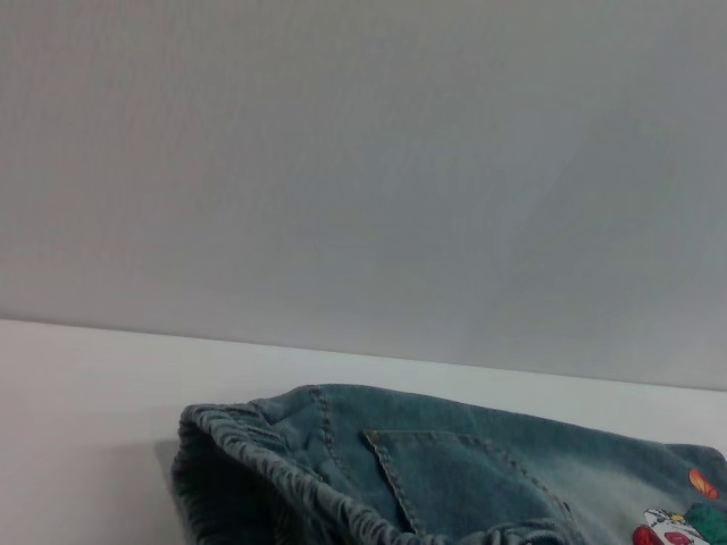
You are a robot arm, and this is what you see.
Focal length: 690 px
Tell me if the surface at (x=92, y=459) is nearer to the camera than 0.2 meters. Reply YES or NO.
NO

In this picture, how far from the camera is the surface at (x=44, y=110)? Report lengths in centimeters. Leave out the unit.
34.3

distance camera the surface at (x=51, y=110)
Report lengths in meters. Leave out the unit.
0.344

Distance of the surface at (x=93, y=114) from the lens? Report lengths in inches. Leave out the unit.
13.8

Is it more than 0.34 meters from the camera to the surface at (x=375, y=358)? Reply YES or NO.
YES

